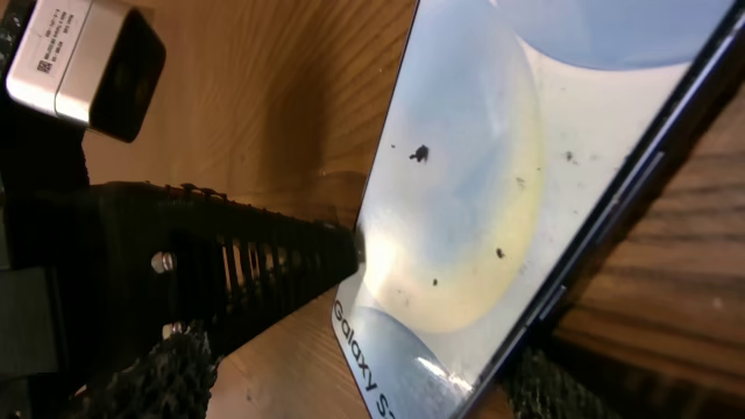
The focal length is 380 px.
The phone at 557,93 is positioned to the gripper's right.
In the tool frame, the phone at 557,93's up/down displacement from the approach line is 6.0 centimeters up.
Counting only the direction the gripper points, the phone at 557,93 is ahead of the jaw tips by 1.3 centimeters.
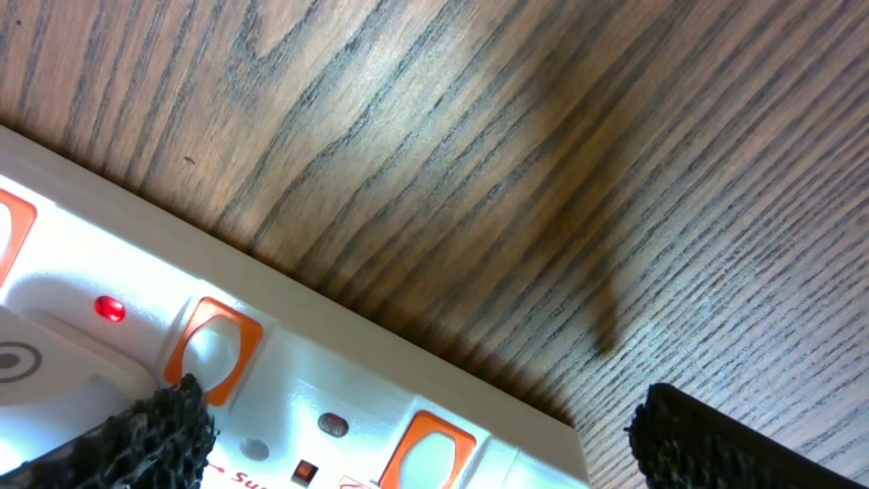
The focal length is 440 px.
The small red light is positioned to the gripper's left.
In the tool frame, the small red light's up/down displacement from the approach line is 2.0 centimeters up.
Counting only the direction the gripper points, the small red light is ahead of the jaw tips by 0.7 centimeters.
